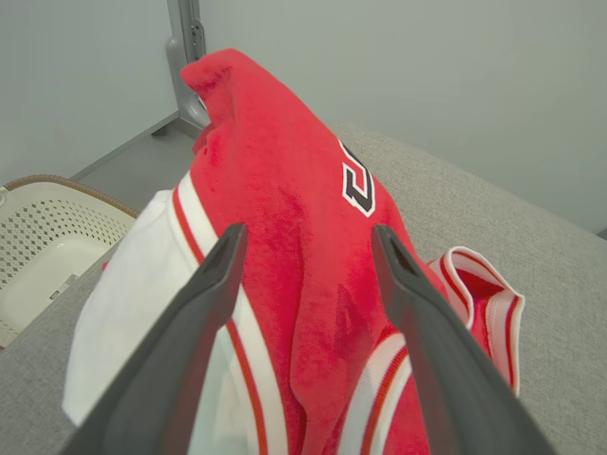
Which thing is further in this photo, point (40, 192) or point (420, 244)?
point (40, 192)

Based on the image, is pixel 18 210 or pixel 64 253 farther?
pixel 64 253

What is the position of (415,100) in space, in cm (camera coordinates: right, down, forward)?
(20.8, -23.7, 57.2)

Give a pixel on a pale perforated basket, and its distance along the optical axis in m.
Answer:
(17, 239), 0.485 m

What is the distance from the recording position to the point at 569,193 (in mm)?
544

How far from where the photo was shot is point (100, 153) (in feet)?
1.899

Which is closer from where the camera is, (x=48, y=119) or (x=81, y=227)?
(x=48, y=119)

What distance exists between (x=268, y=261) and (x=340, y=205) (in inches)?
1.74

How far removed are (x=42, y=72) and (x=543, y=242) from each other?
653mm

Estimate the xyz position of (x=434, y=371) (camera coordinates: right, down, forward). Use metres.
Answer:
(0.027, 0.030, 0.066)

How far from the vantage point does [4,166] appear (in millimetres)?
433

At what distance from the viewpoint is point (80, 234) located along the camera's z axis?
1.804 ft

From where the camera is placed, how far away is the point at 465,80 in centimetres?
50.9

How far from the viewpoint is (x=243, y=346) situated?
4.35 inches

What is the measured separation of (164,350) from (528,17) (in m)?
0.587

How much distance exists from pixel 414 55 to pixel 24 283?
776 mm

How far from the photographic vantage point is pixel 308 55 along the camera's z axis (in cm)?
61.7

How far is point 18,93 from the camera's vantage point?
402mm
